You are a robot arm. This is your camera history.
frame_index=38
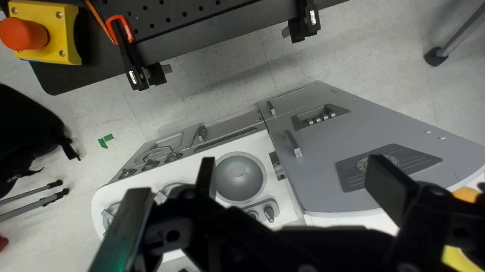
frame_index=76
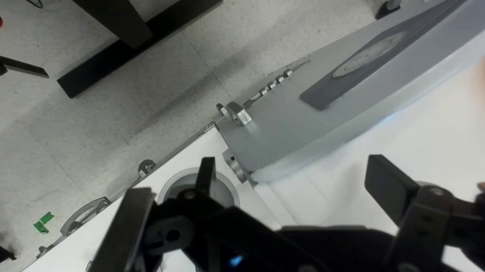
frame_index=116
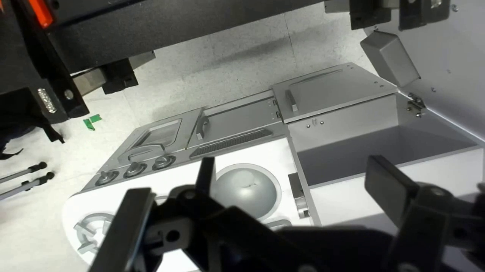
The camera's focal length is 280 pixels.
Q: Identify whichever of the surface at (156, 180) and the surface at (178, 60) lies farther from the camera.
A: The surface at (178, 60).
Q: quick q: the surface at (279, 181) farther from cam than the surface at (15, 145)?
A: No.
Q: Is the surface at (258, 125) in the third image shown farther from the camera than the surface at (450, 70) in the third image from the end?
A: No.
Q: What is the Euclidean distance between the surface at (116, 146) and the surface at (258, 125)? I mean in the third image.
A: 68.9 cm.
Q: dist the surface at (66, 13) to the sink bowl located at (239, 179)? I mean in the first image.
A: 58.2 cm.
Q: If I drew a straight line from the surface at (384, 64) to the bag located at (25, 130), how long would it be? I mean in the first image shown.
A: 143.5 cm.
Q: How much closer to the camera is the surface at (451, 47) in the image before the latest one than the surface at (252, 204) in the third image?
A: 51.3 cm.
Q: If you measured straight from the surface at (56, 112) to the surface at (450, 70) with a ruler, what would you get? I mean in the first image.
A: 166.6 cm.
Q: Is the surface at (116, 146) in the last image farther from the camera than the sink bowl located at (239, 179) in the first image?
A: Yes.
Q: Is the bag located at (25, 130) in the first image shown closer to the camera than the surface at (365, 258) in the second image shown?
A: No.
